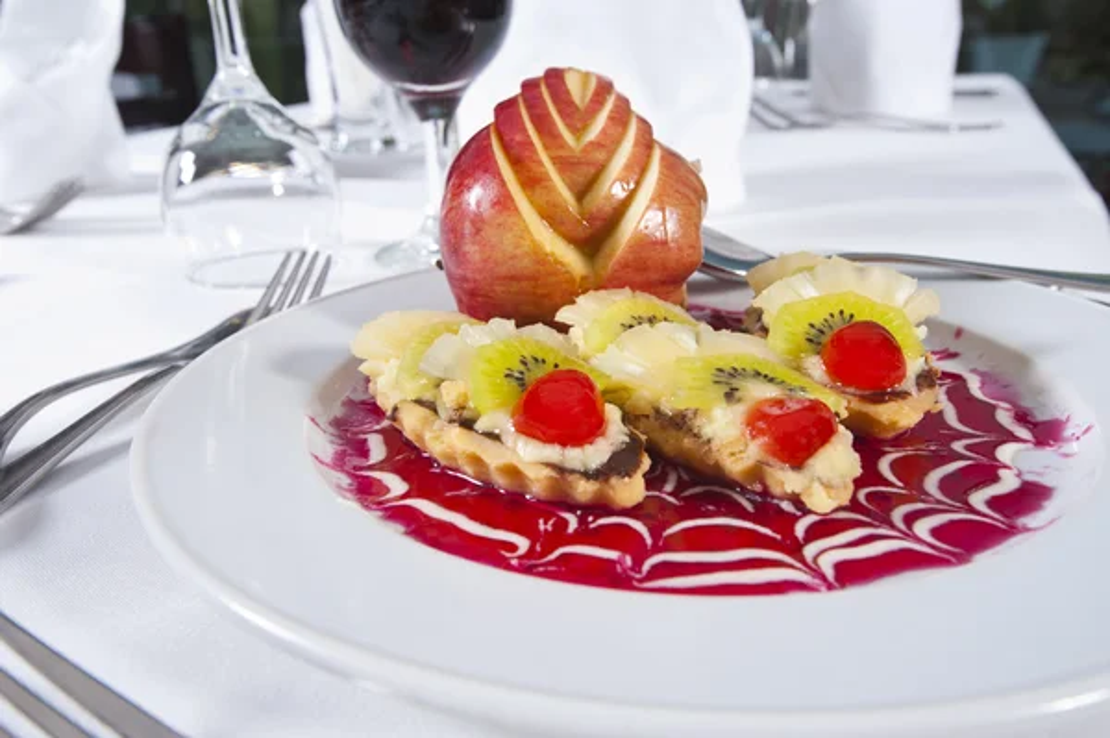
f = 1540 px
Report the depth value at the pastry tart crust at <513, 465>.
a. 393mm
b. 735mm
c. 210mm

a.

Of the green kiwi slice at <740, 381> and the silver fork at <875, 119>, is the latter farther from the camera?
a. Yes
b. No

a.

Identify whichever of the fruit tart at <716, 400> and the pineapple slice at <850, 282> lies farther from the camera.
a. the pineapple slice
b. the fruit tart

a.

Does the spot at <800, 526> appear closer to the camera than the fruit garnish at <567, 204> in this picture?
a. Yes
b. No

a.

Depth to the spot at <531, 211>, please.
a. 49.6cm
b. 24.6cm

a.

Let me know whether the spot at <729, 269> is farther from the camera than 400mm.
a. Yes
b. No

a.

